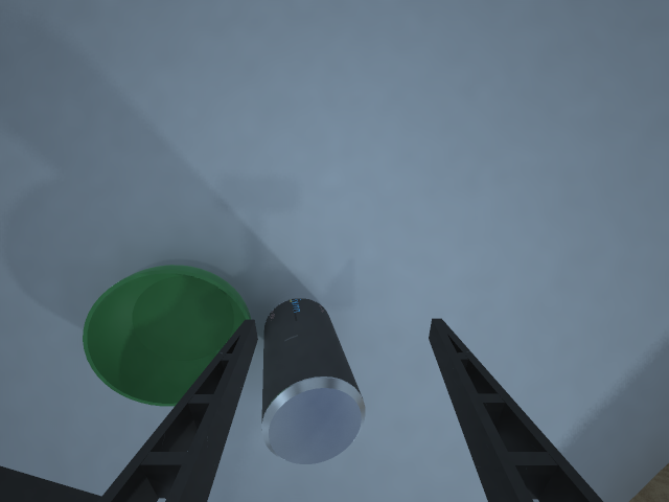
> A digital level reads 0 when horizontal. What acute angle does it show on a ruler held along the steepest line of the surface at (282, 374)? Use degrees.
90
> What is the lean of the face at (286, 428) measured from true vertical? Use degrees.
90
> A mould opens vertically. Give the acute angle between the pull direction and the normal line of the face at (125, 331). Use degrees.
44
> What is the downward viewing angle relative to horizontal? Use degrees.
70
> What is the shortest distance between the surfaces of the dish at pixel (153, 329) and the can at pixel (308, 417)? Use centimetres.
1.0
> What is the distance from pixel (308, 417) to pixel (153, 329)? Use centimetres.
17.2
